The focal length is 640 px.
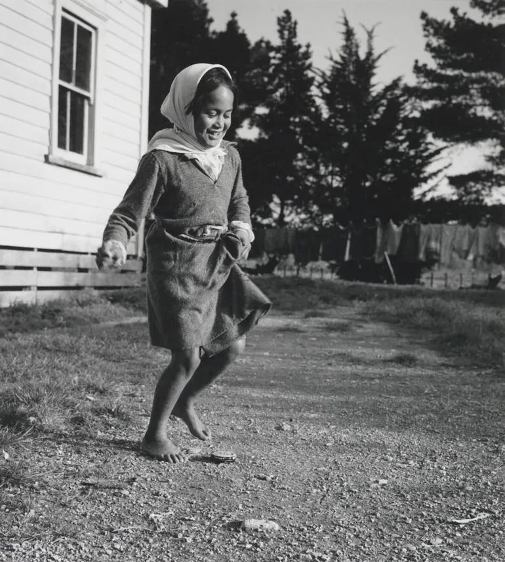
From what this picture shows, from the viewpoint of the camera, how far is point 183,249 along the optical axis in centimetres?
257

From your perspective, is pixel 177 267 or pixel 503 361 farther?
pixel 503 361

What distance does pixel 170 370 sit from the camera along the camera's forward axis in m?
2.61

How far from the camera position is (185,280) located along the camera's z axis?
8.41ft

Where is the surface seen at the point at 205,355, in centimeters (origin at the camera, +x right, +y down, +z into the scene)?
(-21, 33, 280)

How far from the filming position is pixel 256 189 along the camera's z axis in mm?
26375

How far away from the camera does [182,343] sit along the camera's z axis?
100.0 inches

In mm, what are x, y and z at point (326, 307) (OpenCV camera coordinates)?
(985, 350, 8484)

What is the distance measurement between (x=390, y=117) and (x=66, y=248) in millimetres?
19243

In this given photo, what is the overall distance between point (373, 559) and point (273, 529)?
1.08 ft

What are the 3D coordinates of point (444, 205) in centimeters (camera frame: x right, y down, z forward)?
(730, -287, 2417)

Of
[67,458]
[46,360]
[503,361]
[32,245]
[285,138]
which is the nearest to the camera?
[67,458]

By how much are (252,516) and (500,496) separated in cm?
93

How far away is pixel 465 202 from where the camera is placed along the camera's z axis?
2423cm

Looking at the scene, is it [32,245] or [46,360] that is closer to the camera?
[46,360]

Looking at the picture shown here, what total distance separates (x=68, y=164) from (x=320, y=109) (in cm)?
2022

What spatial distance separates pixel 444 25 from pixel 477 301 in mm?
15178

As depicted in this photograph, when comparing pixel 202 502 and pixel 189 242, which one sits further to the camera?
pixel 189 242

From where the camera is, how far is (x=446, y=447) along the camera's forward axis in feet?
9.59

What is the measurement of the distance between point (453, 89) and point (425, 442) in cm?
2126

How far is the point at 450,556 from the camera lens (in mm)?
1835

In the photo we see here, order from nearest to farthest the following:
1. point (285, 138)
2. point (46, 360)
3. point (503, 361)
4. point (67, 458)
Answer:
point (67, 458), point (46, 360), point (503, 361), point (285, 138)

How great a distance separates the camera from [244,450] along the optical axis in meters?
2.80
